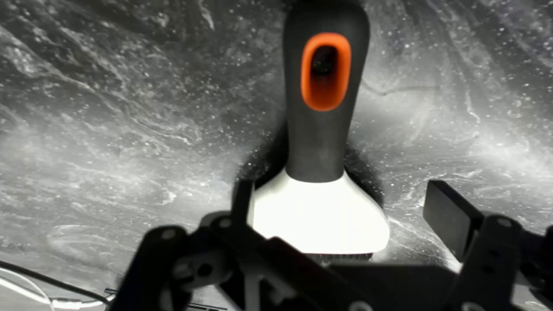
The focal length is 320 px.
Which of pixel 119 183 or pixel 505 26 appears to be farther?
pixel 119 183

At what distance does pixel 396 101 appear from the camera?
0.616ft

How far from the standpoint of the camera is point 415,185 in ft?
0.841

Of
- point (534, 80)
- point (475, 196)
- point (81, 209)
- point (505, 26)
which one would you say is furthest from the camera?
point (81, 209)

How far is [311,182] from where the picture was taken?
8.16 inches

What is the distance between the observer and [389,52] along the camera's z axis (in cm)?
16.3

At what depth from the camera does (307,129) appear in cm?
17.2

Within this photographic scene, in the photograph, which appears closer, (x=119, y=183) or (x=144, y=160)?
(x=144, y=160)

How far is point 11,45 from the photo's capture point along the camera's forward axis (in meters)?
0.169

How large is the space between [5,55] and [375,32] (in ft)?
0.651

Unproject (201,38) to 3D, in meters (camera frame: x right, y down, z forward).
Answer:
(-0.039, -0.060, 0.160)

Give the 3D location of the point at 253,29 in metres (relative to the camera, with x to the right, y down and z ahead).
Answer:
(-0.012, -0.062, 0.155)

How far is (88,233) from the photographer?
1.183 feet

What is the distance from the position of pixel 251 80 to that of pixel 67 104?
121 mm

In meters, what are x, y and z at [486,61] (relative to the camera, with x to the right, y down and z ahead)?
(0.107, -0.049, 0.164)

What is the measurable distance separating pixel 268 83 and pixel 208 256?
0.346 feet

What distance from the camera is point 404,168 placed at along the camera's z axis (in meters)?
0.239

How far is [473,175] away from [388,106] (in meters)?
0.105

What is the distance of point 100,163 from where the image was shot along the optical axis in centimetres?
25.2

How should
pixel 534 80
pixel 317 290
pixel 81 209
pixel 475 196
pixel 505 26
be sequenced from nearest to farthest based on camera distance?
pixel 317 290 < pixel 505 26 < pixel 534 80 < pixel 475 196 < pixel 81 209

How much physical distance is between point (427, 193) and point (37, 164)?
0.945 feet

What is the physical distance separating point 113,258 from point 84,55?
1.081 ft

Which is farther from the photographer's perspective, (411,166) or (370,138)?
(411,166)
